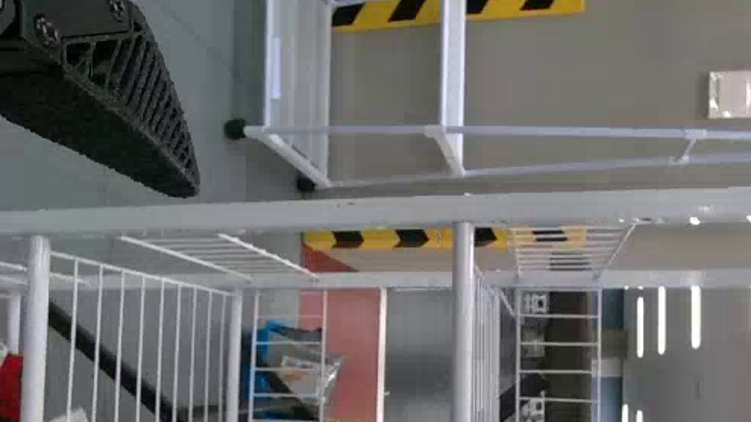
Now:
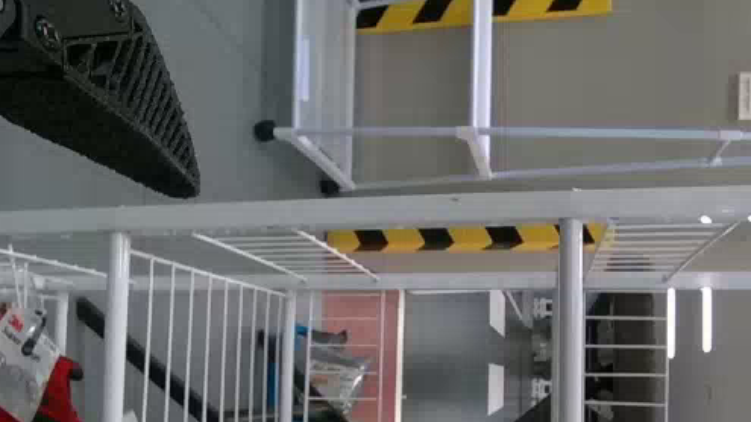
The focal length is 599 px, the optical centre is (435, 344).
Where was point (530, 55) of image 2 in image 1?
[504, 53]
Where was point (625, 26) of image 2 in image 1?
[598, 25]
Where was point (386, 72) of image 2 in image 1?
[360, 70]
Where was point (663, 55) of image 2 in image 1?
[635, 53]
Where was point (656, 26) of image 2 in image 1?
[628, 25]
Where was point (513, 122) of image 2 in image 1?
[484, 120]
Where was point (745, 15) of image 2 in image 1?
[715, 14]
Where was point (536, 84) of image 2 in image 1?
[510, 82]
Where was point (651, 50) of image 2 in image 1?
[623, 49]
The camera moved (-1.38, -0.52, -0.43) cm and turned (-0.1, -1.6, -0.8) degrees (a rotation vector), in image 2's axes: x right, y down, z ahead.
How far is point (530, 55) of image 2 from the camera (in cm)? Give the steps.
Match in image 1: (504, 53)
Lens distortion: small
Corrected for the turn = (504, 53) rotated by (0.1, 1.6, 0.8) degrees = (525, 52)
Disparity in x = 525 - 530 = -5 px, too small to triangulate
Estimated depth ≈ 162.3 cm
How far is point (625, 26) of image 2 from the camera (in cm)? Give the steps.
Match in image 1: (598, 25)
Lens distortion: small
Corrected for the turn = (598, 25) rotated by (0.1, 1.6, 0.8) degrees = (621, 23)
Disparity in x = 621 - 625 = -4 px, too small to triangulate
Estimated depth ≈ 158.0 cm
